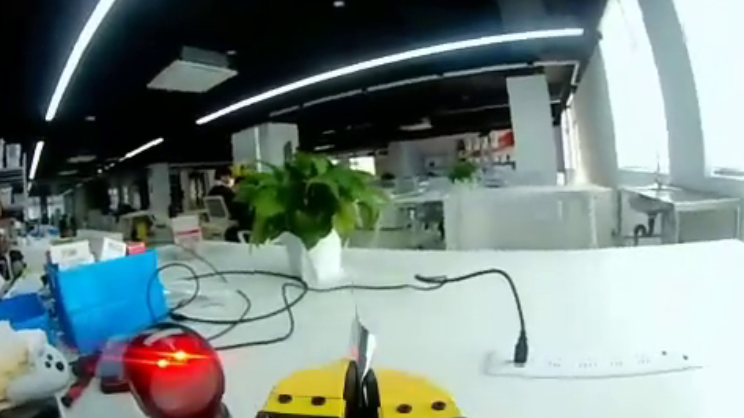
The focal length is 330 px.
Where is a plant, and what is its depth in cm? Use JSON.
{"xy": [312, 197], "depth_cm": 71.5}
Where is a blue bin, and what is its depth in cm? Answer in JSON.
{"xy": [101, 304], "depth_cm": 40.4}
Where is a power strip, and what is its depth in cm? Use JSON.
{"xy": [633, 366], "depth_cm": 26.6}
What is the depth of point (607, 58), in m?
2.896
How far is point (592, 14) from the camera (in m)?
2.706
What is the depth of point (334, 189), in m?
0.705
